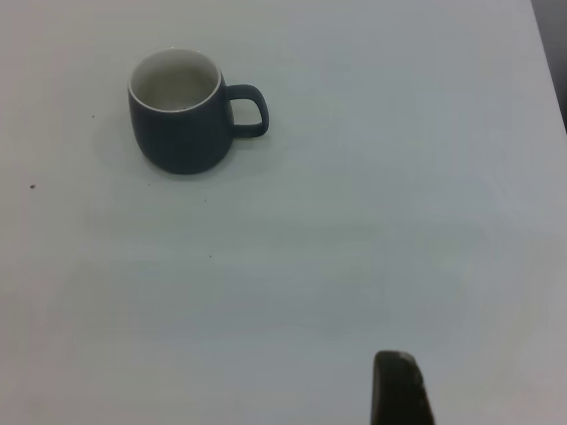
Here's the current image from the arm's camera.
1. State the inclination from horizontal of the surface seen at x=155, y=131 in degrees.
87
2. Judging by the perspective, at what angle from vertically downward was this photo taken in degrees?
33
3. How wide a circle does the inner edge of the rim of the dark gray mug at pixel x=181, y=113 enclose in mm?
77
